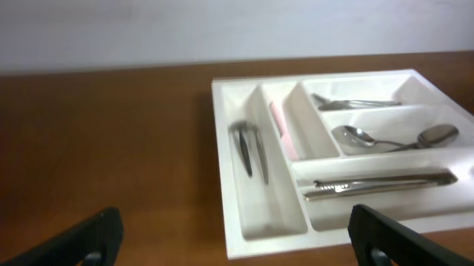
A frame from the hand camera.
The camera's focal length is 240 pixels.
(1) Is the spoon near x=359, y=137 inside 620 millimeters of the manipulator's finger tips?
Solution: yes
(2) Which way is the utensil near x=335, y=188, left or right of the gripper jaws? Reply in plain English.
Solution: right
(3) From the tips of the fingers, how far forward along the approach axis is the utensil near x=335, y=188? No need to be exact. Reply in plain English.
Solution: 200 millimeters.
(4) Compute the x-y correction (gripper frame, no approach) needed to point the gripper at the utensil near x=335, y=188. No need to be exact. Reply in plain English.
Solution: The gripper should go 138 millimeters right and 147 millimeters down.
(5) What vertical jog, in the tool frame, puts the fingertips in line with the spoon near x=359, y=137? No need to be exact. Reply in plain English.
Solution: The gripper's vertical error to the spoon near x=359, y=137, expressed in its own frame, is 114 millimeters down.
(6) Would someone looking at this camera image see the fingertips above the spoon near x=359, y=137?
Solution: No.
